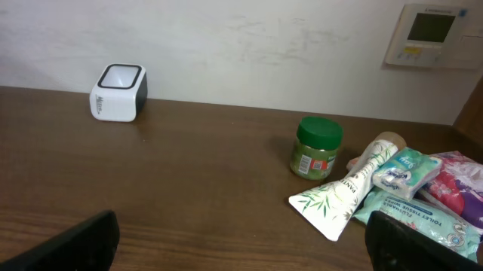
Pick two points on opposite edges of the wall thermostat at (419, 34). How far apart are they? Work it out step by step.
Real span ≈ 14.8 cm
Edge pixels: (394, 32), (461, 38)
Apparent span = sqrt((461 - 394)^2 + (38 - 32)^2) = 67 px
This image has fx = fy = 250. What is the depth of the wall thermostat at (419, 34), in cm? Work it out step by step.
Depth = focal length * real span / apparent span = 250 * 14.8 / 67 = 55.2 cm
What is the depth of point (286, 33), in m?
0.551
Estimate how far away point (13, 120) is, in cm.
48.0
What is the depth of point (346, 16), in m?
0.532
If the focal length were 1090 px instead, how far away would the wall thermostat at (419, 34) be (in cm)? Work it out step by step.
Depth = focal length * real span / apparent span = 1090 * 14.8 / 67 = 240.8 cm
